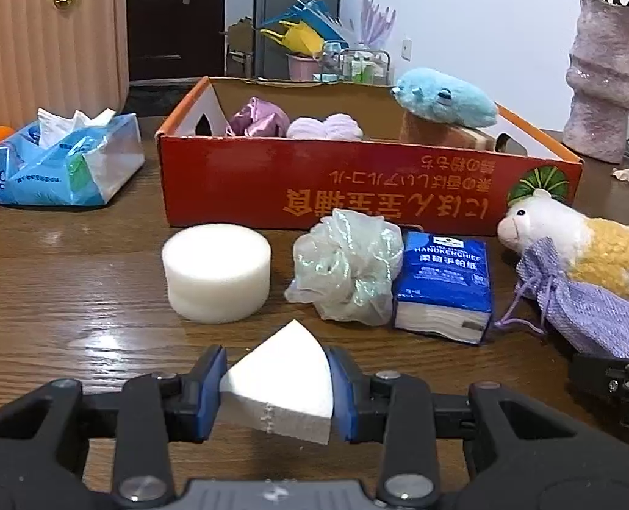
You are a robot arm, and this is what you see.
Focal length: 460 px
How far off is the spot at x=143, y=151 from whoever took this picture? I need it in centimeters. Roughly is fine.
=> 42 cm.
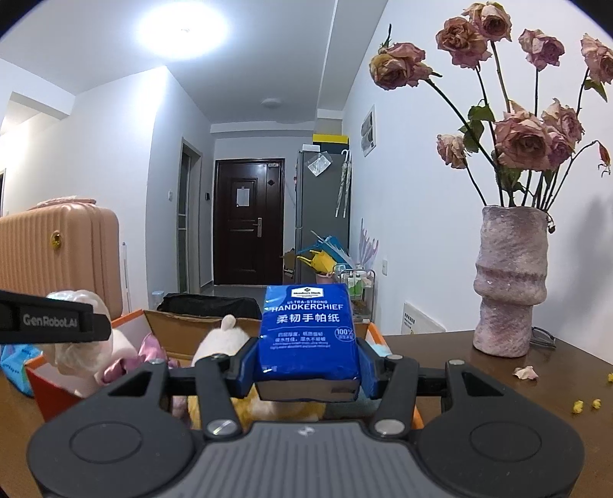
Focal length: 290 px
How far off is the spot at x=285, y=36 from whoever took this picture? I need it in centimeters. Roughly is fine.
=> 187 cm.
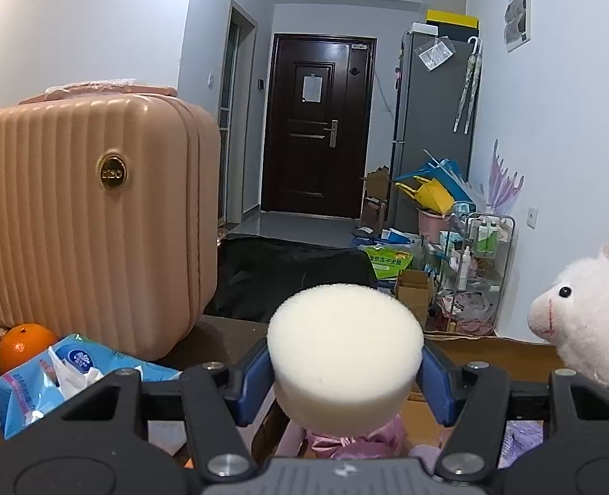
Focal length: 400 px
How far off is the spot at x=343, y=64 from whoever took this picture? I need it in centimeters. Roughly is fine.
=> 418 cm.
